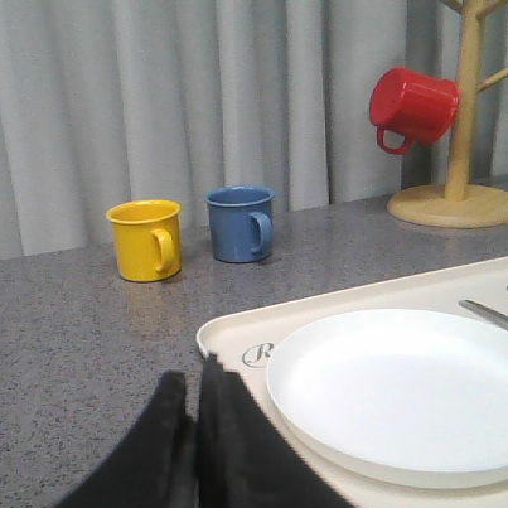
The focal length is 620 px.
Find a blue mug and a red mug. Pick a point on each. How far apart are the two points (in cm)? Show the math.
Blue mug: pixel (241, 214), depth ≈ 63.8 cm
Red mug: pixel (414, 106), depth ≈ 67.1 cm
Gap in the image plane ≈ 22.3 cm
Depth gap = 67.1 - 63.8 = 3.3 cm
Straight-line distance = sqrt(gap in the image plane^2 + depth gap^2) = sqrt(22.3^2 + 3.3^2) = 22.5 cm
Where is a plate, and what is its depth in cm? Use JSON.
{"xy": [434, 400], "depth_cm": 39.9}
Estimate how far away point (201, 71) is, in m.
0.746
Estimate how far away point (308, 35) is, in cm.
74.6
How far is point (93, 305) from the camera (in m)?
0.595
